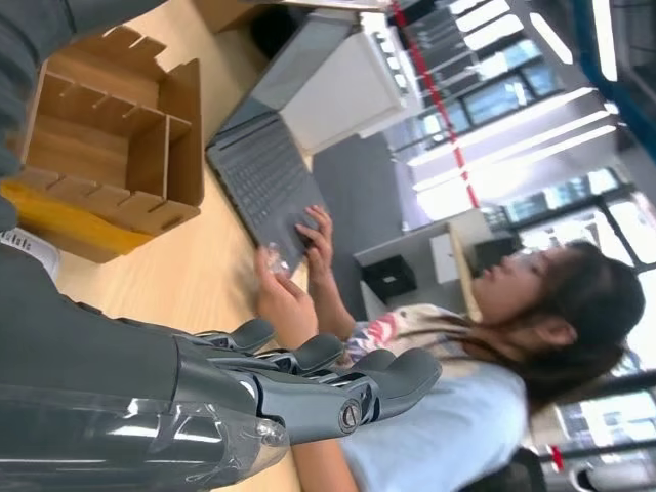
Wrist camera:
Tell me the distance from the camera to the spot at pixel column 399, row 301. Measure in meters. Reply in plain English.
About 3.252 m from the camera.

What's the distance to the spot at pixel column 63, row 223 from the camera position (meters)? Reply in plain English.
About 0.343 m from the camera.

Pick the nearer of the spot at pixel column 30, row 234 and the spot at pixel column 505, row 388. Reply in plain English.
The spot at pixel column 30, row 234 is closest.

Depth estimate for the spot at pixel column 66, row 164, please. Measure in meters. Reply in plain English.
Its depth is about 0.392 m.

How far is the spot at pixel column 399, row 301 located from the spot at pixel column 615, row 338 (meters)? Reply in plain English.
It's about 2.601 m.

